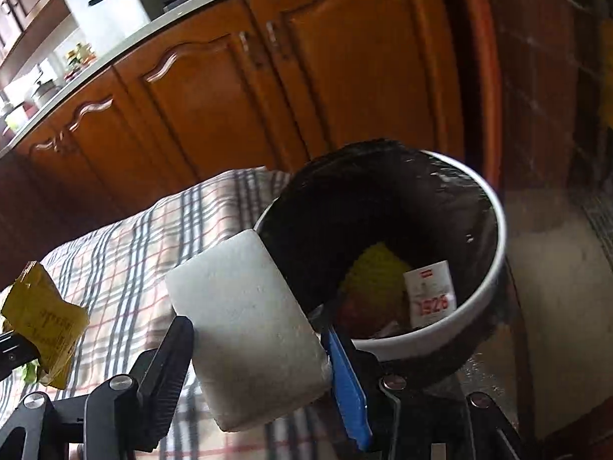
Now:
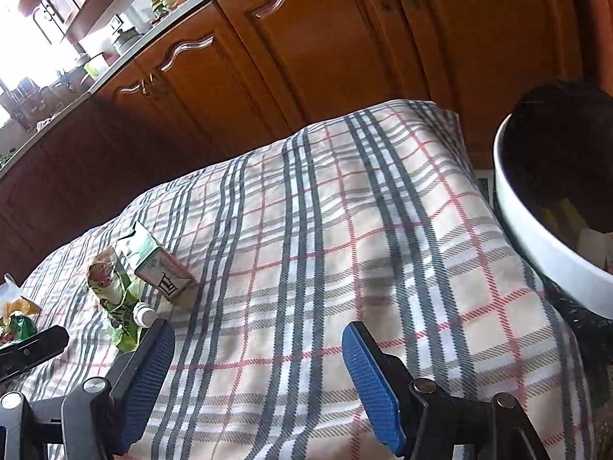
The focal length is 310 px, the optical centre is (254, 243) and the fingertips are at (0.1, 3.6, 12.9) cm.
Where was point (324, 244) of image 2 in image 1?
[139, 305]
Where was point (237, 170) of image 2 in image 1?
[103, 242]
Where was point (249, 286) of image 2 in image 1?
[95, 337]
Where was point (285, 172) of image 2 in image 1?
[131, 246]
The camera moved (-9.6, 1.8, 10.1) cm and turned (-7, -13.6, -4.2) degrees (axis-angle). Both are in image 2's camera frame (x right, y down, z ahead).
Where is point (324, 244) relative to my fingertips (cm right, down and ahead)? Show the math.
Same point in image 1: (139, 305)
Lens distortion: too large to triangulate
Depth by eye ~ 21.9 cm
Right of the camera = (x - centre x) * depth / focal length = (324 - 254) * 21.9 / 310 = 4.9 cm
Down from the camera = (y - centre y) * depth / focal length = (244 - 243) * 21.9 / 310 = 0.1 cm
Offset = (right, down, depth) - fingertips = (4.9, 0.1, 21.9) - (0.1, 3.6, 12.9) = (4.8, -3.5, 9.0) cm
Would the fingertips close on that exact spot? no
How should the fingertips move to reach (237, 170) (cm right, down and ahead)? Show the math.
Same point in image 1: (103, 242)
Lens distortion: too large to triangulate
Depth by eye ~ 35.8 cm
Right of the camera ~ -2.0 cm
Down from the camera ~ -8.7 cm
Offset = (right, down, depth) - fingertips = (-2.0, -8.7, 35.8) - (0.1, 3.6, 12.9) = (-2.1, -12.3, 22.9) cm
Would the fingertips close on that exact spot? no
